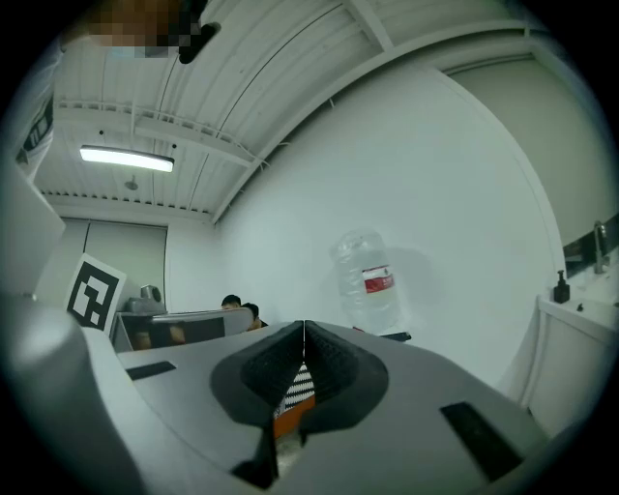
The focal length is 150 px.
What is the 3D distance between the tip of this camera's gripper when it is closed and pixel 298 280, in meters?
1.147

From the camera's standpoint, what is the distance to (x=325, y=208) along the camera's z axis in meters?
1.089

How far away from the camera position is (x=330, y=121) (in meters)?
1.100

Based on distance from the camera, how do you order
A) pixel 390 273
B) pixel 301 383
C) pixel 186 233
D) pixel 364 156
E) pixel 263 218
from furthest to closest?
pixel 186 233
pixel 263 218
pixel 364 156
pixel 301 383
pixel 390 273

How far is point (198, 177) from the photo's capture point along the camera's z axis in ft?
6.004

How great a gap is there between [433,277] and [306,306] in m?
0.918

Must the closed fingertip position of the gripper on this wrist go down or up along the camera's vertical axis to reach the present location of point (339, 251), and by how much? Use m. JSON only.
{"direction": "up", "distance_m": 0.039}

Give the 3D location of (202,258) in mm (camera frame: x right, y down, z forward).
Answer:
(-2053, 193, 2530)

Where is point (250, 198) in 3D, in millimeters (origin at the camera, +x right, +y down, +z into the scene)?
(-795, -717, 1951)

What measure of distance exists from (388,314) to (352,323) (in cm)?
17.3

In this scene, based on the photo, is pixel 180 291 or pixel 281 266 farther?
pixel 180 291

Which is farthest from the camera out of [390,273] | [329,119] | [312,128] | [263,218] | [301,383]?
[263,218]

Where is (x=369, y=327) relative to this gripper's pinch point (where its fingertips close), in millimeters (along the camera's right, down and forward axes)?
(273, 278, 439)

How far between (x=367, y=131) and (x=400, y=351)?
4.232ft

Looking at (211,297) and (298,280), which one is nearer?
(298,280)

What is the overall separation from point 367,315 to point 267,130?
199.6 cm

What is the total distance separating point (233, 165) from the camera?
1814 mm

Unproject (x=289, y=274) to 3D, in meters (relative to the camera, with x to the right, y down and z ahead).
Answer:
(-0.155, 0.230, 1.308)

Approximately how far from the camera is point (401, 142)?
706 millimetres

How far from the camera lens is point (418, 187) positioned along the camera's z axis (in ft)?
2.162

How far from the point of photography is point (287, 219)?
1381 millimetres

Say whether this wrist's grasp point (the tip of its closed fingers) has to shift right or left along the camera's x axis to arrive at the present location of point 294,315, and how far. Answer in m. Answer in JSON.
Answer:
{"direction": "left", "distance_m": 0.102}

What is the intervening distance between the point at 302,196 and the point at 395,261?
92.3 centimetres

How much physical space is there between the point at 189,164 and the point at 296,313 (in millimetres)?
2371

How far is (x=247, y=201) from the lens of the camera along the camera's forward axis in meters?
2.031

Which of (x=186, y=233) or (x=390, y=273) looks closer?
(x=390, y=273)

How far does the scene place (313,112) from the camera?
1252 millimetres
